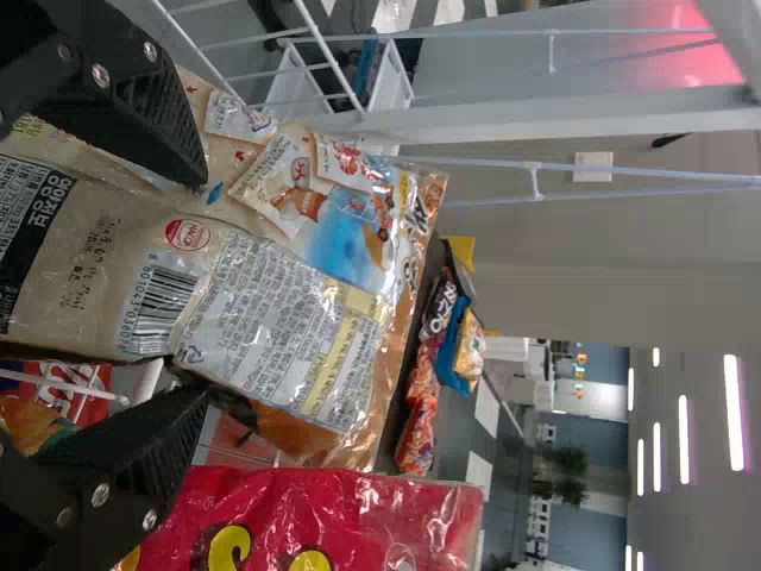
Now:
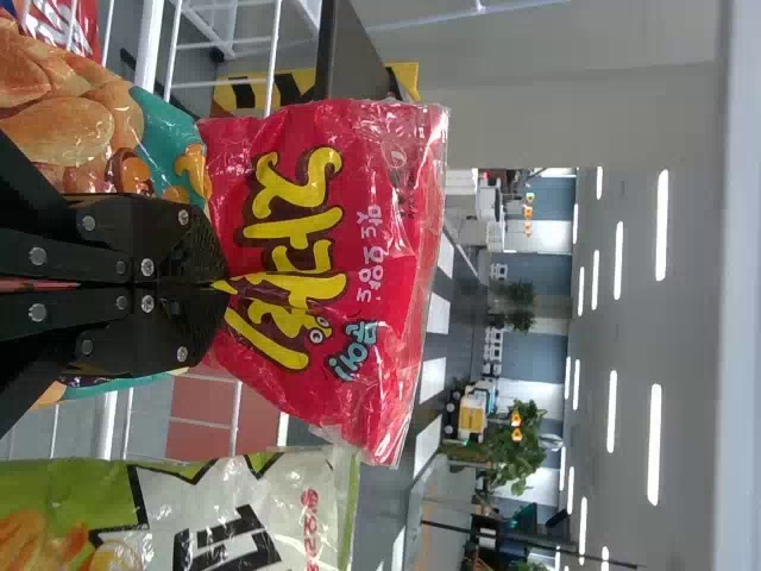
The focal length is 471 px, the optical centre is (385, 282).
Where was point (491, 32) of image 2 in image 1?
[547, 216]
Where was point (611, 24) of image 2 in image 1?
[670, 217]
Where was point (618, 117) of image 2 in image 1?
[682, 303]
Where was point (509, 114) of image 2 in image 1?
[564, 291]
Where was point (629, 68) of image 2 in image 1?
[692, 260]
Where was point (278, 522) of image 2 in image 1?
out of view
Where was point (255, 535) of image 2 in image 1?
out of view
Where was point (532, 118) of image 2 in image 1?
[588, 297]
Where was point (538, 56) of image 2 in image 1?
[594, 241]
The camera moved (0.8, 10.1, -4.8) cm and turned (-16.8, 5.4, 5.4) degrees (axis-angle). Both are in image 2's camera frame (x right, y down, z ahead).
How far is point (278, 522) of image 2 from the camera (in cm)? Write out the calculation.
In image 1: out of view, so can't triangulate
Depth ≈ 24.1 cm
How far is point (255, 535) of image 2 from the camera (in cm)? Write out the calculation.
In image 1: out of view, so can't triangulate
Depth ≈ 23.3 cm
